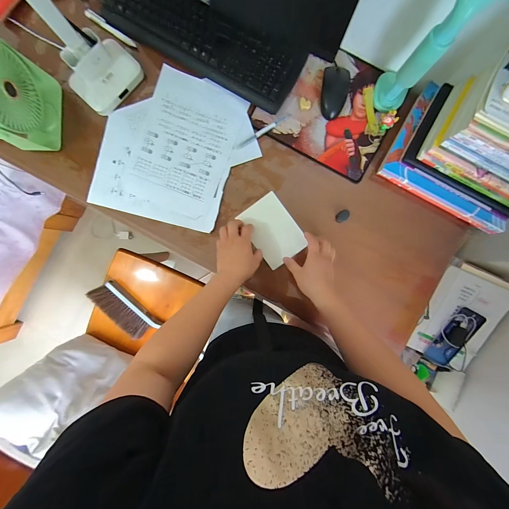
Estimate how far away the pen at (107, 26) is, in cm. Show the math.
Opposite edges: (85, 10), (137, 48)
True size parallel to the image plane ~ 14.4 cm
Size in pixels = sqrt((137 - 85)**2 + (48 - 10)**2) = 64 px
Focal length ~ 240 px
Depth = focal length * true size / size in pixels = 240 * 14.4 / 64 = 54.0 cm
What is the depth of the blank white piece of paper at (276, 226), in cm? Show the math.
Opposite edges: (255, 202), (294, 256)
True size parallel to the image plane ~ 14.8 cm
Size in pixels = sqrt((294 - 255)**2 + (256 - 202)**2) = 67 px
Depth = focal length * true size / size in pixels = 240 * 14.8 / 67 = 53.0 cm
